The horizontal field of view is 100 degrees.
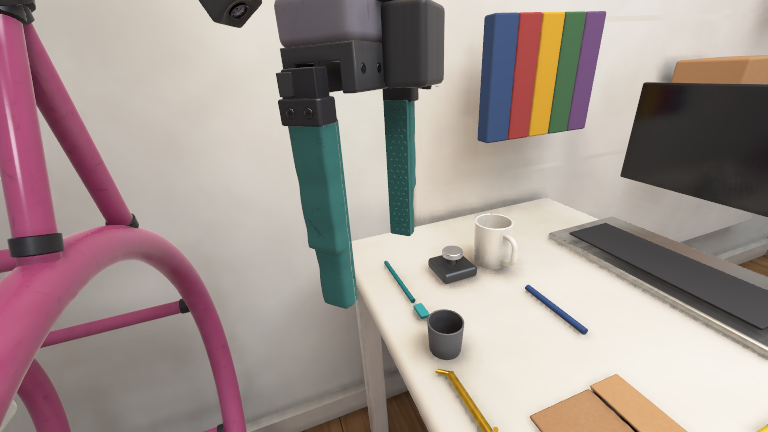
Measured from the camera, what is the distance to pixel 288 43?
0.143 meters

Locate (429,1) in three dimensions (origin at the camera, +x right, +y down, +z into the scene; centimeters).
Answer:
(2.0, -9.2, 14.0)

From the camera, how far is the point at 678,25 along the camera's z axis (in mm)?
1015

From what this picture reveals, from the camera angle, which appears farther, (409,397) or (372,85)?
(409,397)

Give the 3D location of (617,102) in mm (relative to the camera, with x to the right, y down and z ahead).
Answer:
(747, -363, 1046)

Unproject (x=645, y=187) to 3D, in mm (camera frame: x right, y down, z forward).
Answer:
(1007, -110, 1258)

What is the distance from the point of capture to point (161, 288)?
84.7 centimetres

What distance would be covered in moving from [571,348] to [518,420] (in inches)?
6.45

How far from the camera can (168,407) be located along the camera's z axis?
985 mm

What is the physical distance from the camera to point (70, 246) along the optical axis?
1.019 feet

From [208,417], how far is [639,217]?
1.738 metres

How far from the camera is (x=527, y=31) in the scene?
68.4cm

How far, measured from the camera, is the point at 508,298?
0.623 m

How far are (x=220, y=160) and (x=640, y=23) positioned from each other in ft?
4.064

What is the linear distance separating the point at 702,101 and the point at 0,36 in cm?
100.1

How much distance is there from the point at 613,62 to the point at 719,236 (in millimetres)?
1488

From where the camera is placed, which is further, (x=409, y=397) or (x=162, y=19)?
(x=409, y=397)

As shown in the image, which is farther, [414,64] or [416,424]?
[416,424]

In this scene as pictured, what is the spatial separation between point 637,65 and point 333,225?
127.7cm

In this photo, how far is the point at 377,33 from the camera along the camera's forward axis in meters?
0.145

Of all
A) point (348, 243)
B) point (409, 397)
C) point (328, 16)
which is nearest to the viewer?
point (328, 16)

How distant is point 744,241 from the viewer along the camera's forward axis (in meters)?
1.893

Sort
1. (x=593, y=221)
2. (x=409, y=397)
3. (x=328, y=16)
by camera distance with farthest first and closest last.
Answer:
1. (x=409, y=397)
2. (x=593, y=221)
3. (x=328, y=16)
